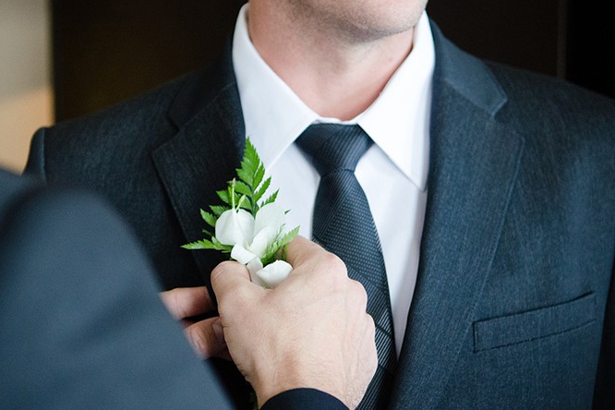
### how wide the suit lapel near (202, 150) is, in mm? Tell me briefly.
Something like 71 millimeters.

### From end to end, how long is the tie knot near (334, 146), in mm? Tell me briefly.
I'd guess 58 millimeters.

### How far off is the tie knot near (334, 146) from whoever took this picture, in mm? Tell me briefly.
The camera is 1108 millimeters from the tie knot near (334, 146).

